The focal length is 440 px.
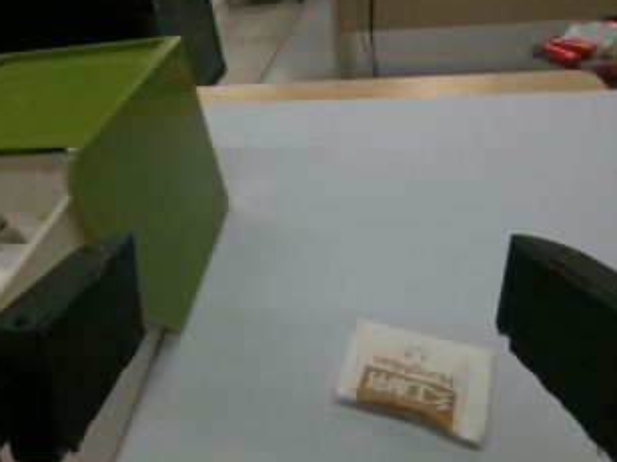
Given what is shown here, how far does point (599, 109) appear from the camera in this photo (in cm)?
37.6

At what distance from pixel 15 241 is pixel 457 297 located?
9.36 inches

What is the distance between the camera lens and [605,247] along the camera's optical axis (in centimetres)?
26.7

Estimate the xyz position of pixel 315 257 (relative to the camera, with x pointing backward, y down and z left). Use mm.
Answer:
(-285, 17, -4)

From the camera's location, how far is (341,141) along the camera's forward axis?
1.261ft

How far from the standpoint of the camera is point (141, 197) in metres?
0.208

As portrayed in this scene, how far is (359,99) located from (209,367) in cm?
31.0

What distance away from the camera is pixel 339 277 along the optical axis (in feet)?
0.887

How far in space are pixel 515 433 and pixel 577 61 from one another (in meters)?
2.129

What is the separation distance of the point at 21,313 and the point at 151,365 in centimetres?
19.1

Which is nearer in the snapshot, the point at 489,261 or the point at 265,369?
the point at 265,369

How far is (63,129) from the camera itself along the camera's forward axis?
180 millimetres

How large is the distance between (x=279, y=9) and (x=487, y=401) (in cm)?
314.3

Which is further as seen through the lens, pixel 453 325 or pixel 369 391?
pixel 453 325

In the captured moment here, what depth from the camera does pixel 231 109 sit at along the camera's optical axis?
0.454 m

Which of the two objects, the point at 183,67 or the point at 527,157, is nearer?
the point at 183,67

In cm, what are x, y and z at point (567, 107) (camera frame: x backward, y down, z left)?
(-38.4, -10.7, -22.2)

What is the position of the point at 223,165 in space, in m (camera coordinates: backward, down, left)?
(-0.378, -0.058, 0.075)

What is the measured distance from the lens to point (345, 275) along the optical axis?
27.1 cm

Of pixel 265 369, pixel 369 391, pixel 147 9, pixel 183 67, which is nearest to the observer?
pixel 369 391

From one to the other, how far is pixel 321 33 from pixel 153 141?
248.8cm

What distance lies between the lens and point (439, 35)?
89.14 inches

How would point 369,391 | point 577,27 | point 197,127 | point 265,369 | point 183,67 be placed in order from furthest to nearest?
point 577,27 → point 197,127 → point 183,67 → point 265,369 → point 369,391
